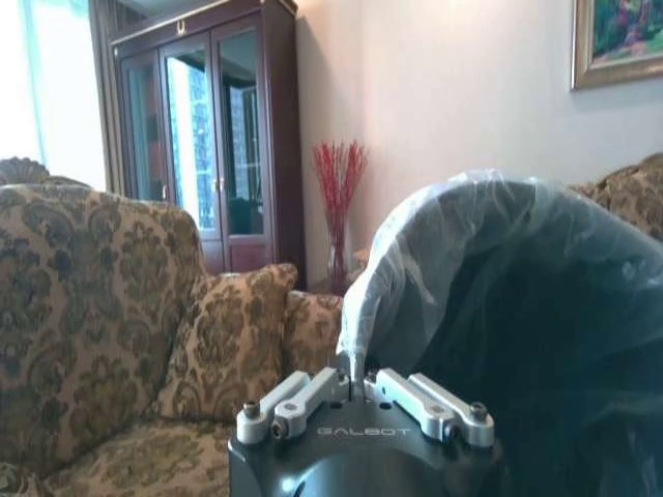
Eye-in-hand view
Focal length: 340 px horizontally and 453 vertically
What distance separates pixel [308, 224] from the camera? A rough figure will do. It's roughly 2.6 metres from the lens.
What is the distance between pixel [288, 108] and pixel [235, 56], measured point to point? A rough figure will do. My estimate is 0.4 metres.
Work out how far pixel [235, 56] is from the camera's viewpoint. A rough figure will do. Pixel [235, 56] sits about 2.3 metres away.
